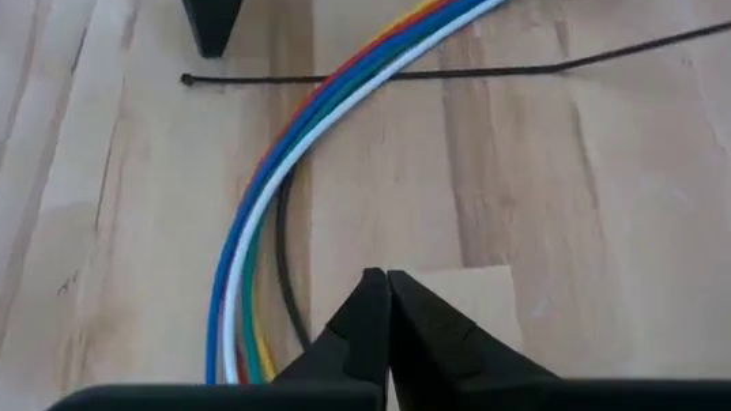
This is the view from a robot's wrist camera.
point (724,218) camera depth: 6.9in
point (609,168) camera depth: 7.6in
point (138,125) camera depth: 10.6in
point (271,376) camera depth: 7.3in
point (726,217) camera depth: 6.9in
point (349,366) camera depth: 2.4in
